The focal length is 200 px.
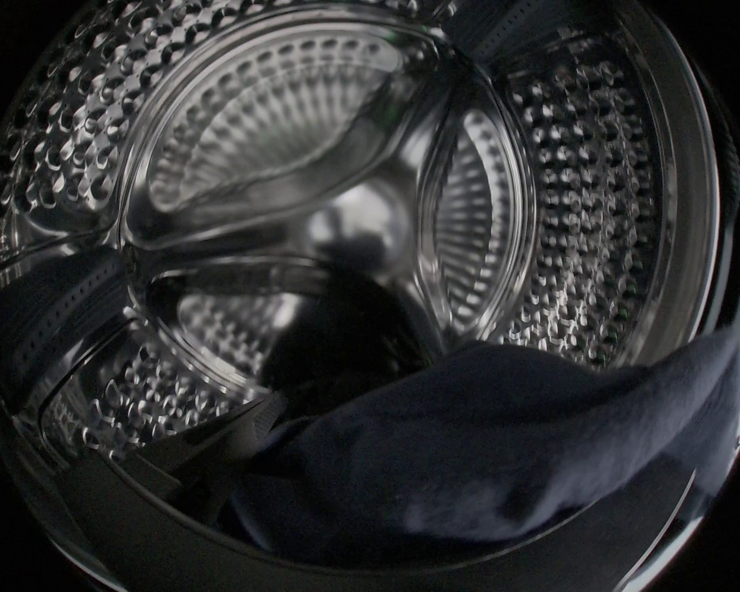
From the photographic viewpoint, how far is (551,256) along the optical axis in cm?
20.1

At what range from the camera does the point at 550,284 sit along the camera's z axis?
0.203m

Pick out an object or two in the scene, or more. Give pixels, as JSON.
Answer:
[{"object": "drum", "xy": [586, 193]}]

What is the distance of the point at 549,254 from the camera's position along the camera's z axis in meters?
0.203
